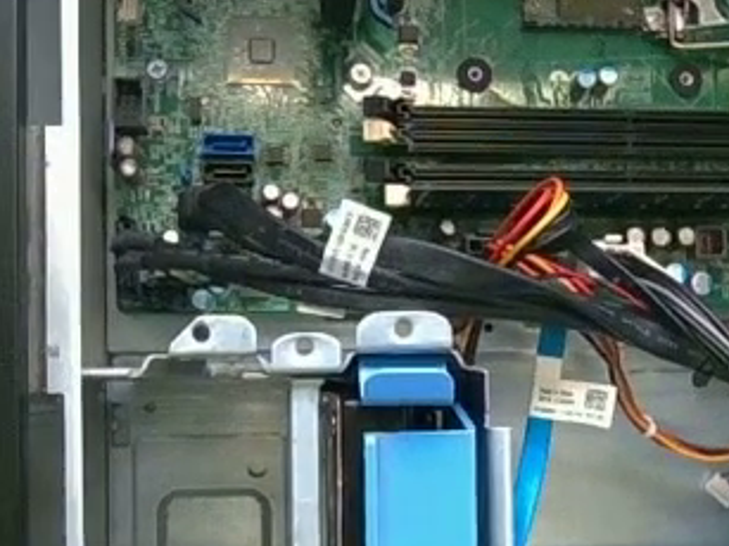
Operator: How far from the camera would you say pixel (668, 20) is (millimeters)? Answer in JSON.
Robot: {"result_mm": 327}
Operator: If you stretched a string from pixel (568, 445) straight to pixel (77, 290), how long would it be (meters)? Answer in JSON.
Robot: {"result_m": 0.217}
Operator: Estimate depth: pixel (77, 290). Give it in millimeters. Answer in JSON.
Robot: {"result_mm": 157}
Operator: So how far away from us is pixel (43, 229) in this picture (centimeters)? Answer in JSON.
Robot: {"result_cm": 15.7}
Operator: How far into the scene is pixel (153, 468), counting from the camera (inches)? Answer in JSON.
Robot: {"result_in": 12.3}
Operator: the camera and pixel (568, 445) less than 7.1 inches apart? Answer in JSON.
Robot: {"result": false}
